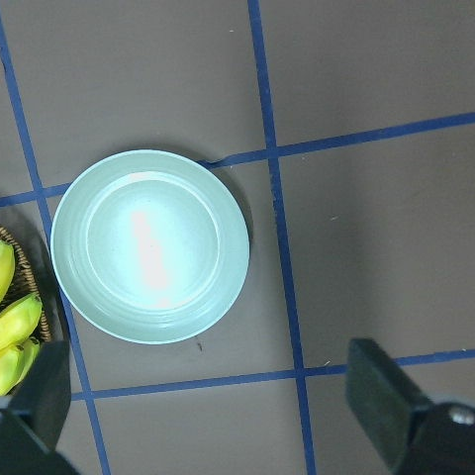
Input: The pale mint plate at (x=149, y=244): nearer than 18 in to the end effector's fingertips?
A: No B: Yes
Output: B
